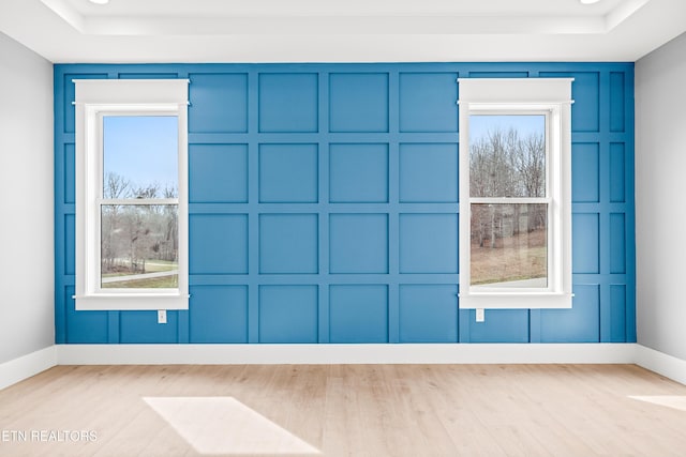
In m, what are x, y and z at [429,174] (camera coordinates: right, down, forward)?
(0.75, -0.46, 4.45)

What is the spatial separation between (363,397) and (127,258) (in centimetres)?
250

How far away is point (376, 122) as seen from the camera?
4457 mm

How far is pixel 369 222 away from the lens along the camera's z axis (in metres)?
4.46

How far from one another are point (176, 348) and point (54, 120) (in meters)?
2.25

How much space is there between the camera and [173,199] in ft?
14.8

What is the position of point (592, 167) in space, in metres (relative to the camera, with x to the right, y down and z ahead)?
(2.17, -0.53, 4.47)

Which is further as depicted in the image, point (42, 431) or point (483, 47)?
point (483, 47)

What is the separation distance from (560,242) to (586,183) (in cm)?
57

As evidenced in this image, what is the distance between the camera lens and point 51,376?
4.07 metres

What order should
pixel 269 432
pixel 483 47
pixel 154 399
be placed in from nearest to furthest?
pixel 269 432 → pixel 154 399 → pixel 483 47

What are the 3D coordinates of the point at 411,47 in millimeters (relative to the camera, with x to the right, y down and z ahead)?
(546, -1454, 4121)

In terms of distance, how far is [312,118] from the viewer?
445 cm

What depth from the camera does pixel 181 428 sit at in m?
2.96

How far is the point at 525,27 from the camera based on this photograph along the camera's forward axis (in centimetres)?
387

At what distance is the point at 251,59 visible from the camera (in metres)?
4.37

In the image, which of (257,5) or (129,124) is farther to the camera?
(129,124)

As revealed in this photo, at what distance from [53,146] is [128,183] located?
0.69 m

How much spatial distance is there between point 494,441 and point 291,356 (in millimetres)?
2076

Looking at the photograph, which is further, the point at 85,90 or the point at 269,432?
the point at 85,90

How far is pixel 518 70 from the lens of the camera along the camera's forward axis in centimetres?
447

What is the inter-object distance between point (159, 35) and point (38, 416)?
2.75 metres

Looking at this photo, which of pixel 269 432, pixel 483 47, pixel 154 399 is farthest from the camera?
pixel 483 47
